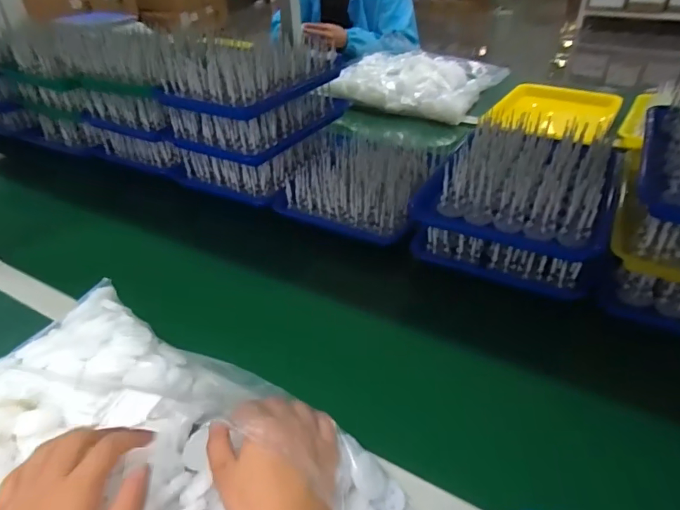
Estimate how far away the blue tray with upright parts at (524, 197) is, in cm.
67.4
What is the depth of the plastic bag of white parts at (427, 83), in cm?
128.0
